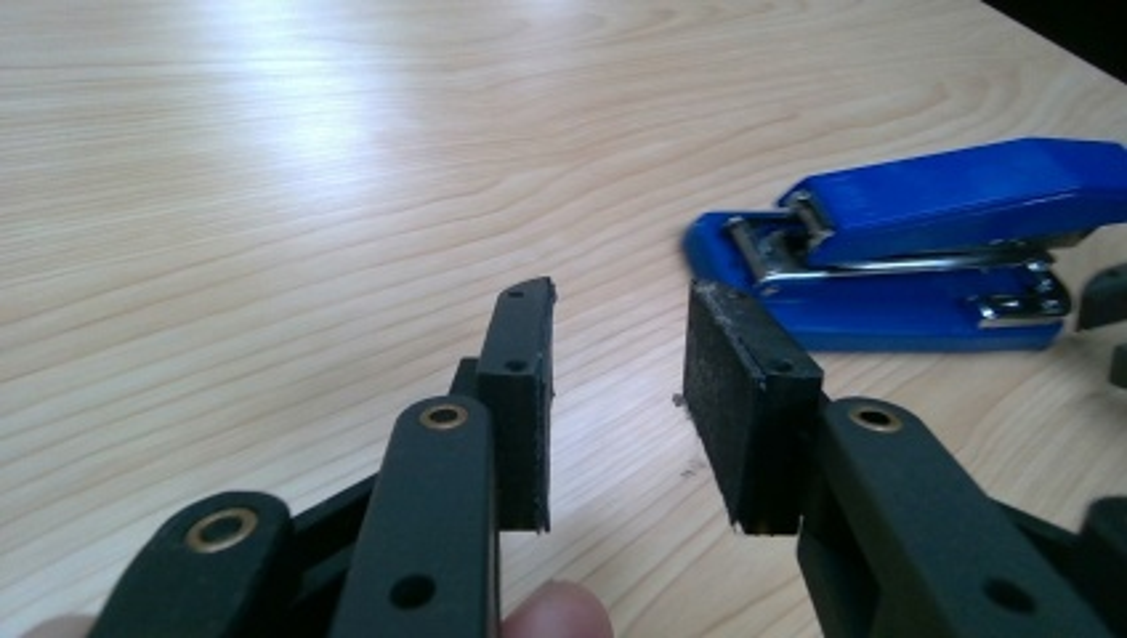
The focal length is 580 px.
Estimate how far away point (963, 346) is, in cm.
18.1
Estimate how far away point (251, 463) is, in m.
0.11
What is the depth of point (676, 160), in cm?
21.7
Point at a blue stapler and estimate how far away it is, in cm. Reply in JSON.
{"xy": [894, 259], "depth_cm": 16.7}
